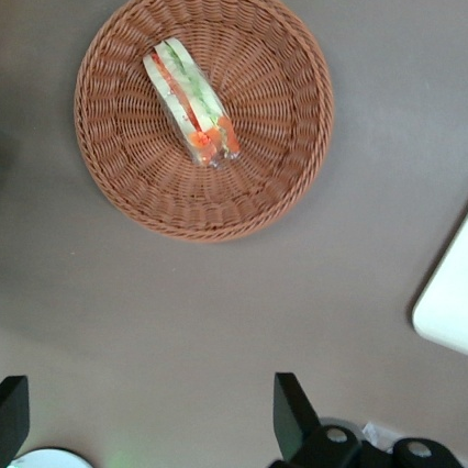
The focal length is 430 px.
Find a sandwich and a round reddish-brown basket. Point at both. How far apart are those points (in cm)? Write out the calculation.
Sandwich: at (190, 104), depth ≈ 42.1 cm
Round reddish-brown basket: at (121, 182), depth ≈ 52.3 cm
Difference across the image ≈ 11.4 cm
Depth difference = 52.3 - 42.1 = 10.2 cm
Straight-line distance = √(difference across the image² + depth difference²) = √(11.4² + 10.2²) = 15.3 cm
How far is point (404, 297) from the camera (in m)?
0.584
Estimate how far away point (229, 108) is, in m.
0.512
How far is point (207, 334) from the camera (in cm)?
60.9
